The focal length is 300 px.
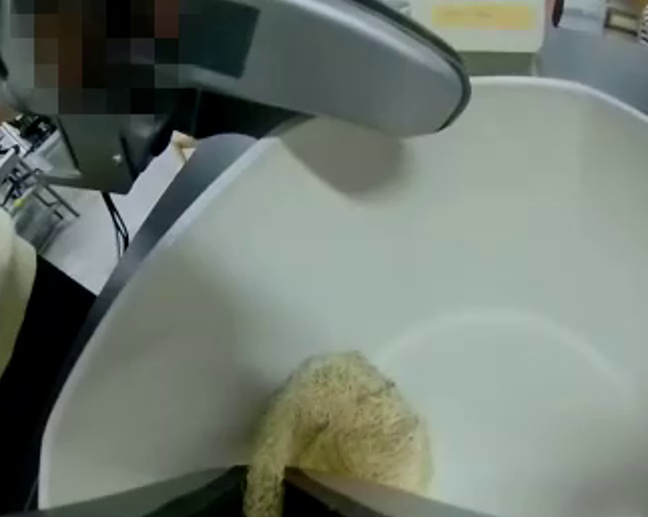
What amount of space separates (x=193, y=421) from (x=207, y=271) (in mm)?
54

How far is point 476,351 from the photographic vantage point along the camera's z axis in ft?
0.444

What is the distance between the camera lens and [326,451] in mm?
107

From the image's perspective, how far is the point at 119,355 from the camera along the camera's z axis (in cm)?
7.2

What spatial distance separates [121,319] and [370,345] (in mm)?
103

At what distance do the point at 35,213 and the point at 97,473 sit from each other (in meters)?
2.918

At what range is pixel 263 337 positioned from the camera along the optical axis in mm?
106

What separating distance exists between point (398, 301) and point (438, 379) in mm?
42

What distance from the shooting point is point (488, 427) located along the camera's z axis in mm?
120

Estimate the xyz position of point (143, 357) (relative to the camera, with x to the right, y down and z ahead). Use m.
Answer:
(-0.054, 0.029, 0.077)

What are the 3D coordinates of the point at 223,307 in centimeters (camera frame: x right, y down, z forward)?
(-3.3, 1.6, 9.5)

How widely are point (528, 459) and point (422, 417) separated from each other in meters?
0.057

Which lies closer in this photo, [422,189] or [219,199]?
[219,199]

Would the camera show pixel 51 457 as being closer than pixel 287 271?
Yes

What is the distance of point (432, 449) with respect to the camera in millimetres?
118

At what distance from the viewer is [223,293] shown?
0.309 feet

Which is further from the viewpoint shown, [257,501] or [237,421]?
[237,421]

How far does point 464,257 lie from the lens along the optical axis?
5.33 inches

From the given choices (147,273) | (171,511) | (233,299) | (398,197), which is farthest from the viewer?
(398,197)

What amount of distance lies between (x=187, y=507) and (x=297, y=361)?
0.244 feet

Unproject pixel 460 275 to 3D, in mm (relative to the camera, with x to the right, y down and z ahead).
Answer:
(63, 6, 137)

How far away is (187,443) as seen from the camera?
0.284 feet

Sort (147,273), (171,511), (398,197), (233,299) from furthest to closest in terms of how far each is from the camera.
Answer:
(398,197) > (233,299) > (147,273) > (171,511)
